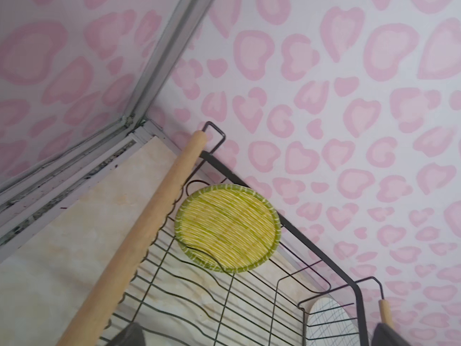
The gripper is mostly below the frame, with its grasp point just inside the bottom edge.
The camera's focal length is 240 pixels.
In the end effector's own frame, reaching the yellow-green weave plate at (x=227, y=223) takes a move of 4.3 cm to the left, 12.8 cm down and 28.6 cm forward.
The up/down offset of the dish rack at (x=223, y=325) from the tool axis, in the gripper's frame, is 28.8 cm down.
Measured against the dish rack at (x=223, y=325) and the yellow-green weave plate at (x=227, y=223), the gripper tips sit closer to the yellow-green weave plate.
